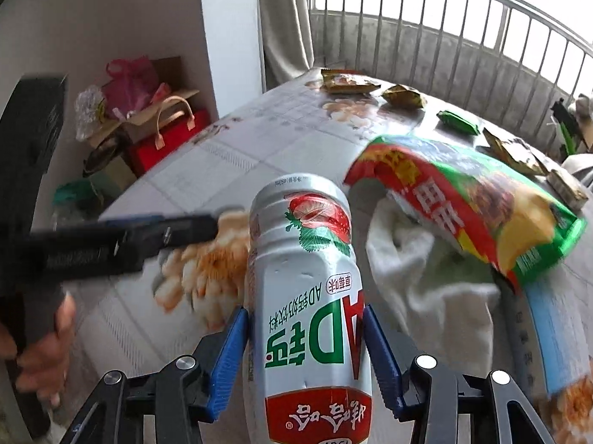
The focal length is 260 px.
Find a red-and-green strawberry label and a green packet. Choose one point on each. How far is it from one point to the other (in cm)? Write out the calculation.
Red-and-green strawberry label: pixel (323, 225), depth ≈ 12.5 cm
Green packet: pixel (499, 217), depth ≈ 14.4 cm
Difference across the image ≈ 12.3 cm
Depth difference = 14.4 - 12.5 = 1.9 cm
Distance = √(difference across the image² + depth difference²) = √(12.3² + 1.9²) = 12.4 cm
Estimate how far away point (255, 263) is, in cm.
12.0
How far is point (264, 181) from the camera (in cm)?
24.5
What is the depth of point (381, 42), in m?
1.466
